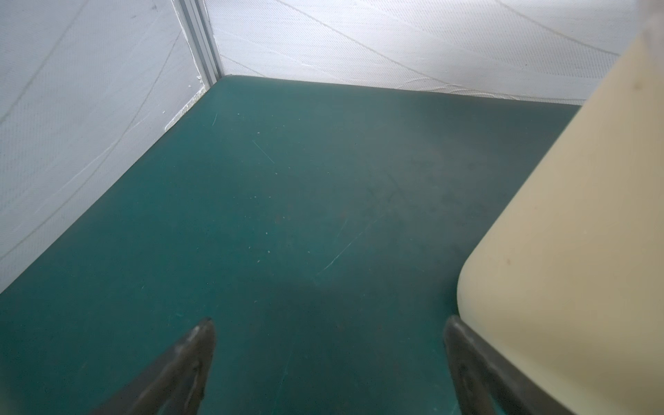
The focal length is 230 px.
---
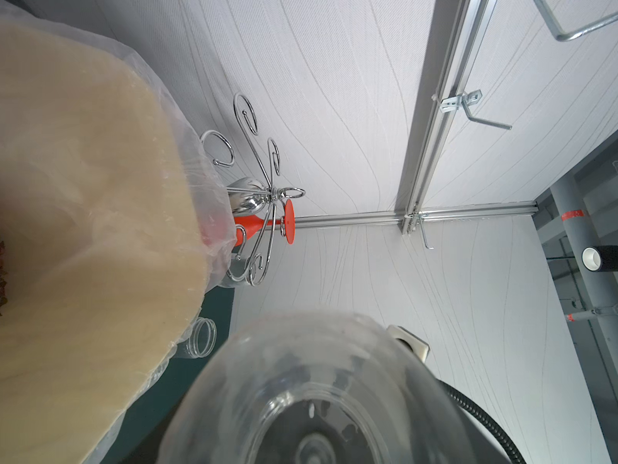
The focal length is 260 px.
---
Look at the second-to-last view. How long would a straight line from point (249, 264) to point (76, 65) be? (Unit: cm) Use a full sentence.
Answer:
A string stretched from point (249, 264) to point (76, 65) would measure 27.2 centimeters.
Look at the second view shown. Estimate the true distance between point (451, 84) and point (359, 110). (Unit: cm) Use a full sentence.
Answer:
The segment joining point (451, 84) and point (359, 110) has a length of 16.2 centimeters.
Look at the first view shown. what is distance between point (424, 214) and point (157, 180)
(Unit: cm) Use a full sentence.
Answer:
The distance separating point (424, 214) and point (157, 180) is roughly 28.4 centimeters.
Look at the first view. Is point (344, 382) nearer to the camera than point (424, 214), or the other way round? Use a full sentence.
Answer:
In the comparison between point (424, 214) and point (344, 382), the closer to the camera is point (344, 382).
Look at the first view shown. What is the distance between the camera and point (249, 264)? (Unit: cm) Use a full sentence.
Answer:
Looking through the camera, point (249, 264) is about 19.2 centimeters away.
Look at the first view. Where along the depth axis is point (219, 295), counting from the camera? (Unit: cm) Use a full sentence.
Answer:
Point (219, 295) is at a depth of 17.7 centimeters.
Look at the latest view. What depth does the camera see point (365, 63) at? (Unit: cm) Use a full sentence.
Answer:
Point (365, 63) lies at roughly 40.4 centimeters from the camera.
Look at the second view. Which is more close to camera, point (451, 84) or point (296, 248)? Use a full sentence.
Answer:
Between point (451, 84) and point (296, 248), the one closer to the camera is point (451, 84).
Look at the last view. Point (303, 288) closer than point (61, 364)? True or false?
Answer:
False.
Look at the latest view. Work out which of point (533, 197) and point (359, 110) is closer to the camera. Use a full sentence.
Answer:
Comparing how far point (533, 197) and point (359, 110) are from the camera, the nearer is point (359, 110).
